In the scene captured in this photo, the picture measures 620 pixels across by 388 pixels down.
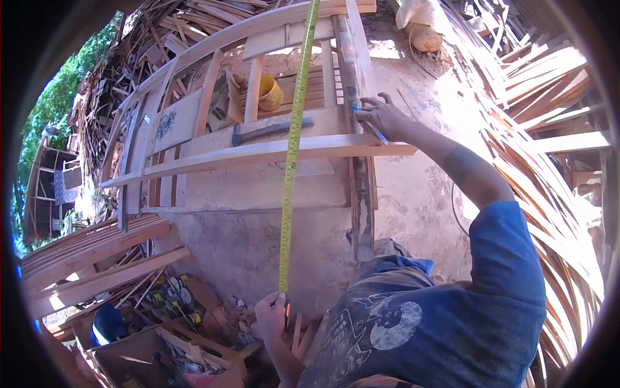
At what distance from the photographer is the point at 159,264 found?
5.728 feet

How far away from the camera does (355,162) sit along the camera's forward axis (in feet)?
1.846

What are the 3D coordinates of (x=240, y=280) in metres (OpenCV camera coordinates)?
(-0.641, 0.688, 1.508)

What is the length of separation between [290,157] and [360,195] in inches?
10.45

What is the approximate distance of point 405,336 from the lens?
0.530 feet

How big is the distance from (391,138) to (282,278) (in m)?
0.396

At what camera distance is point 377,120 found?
0.389 m

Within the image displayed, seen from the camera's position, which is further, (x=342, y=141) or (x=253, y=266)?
(x=253, y=266)

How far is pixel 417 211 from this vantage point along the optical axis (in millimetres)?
1270

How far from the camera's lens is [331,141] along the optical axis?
57.3 centimetres

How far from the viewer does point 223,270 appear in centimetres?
154.2

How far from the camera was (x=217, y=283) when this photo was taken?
1.541m

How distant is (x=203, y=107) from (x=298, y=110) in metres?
0.768

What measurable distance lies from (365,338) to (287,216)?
0.880 ft

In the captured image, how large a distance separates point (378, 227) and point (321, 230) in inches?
16.63

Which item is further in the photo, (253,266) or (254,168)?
(253,266)

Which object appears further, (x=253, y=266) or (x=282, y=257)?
(x=253, y=266)

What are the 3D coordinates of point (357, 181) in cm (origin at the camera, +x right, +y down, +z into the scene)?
(12.1, -5.2, 56.0)

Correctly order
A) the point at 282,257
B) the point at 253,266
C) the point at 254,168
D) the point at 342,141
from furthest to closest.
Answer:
1. the point at 253,266
2. the point at 254,168
3. the point at 342,141
4. the point at 282,257

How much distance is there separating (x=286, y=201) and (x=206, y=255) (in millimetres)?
1653

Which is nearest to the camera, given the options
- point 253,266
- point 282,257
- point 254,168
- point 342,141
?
point 282,257

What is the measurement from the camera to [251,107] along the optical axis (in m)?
0.727

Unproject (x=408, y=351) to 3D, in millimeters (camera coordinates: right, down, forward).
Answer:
(94, 154, 141)
